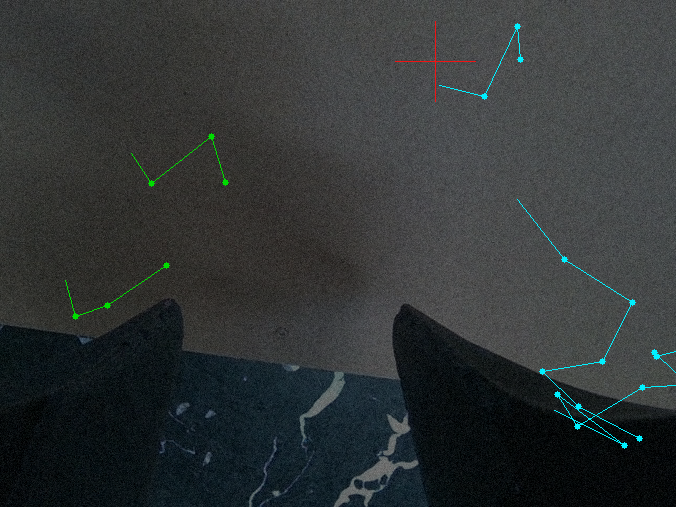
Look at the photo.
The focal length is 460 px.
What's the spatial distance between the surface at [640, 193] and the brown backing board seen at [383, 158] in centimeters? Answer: Approximately 10.2 centimetres.
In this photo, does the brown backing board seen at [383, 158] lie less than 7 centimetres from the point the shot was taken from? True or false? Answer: false
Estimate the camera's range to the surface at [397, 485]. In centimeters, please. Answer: I'd estimate 21.5 centimetres.
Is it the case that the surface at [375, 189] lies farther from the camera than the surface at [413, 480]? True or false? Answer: false
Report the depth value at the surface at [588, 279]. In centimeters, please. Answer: Depth: 19.3 centimetres.
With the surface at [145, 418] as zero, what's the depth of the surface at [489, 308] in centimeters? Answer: 7.9 centimetres, approximately.
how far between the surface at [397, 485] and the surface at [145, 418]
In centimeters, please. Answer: Best guess: 14.5 centimetres.
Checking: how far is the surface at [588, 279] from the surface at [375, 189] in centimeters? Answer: That's roughly 9.7 centimetres.
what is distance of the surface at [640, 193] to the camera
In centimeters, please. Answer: Its depth is about 18.4 centimetres.
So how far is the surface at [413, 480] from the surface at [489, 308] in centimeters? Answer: Estimated: 9.1 centimetres.
